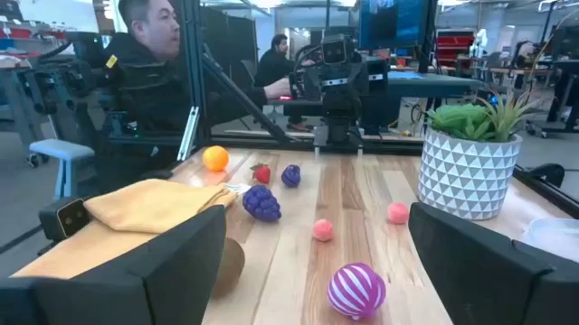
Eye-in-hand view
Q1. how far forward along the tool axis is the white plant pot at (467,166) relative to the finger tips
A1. 30.2 centimeters.

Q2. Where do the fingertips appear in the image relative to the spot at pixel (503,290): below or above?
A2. Above.

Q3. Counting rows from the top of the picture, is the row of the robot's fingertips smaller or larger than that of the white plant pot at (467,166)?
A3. Larger.

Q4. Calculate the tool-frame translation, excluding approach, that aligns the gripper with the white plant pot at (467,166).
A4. 24.6 centimeters to the right and 9.6 centimeters down.

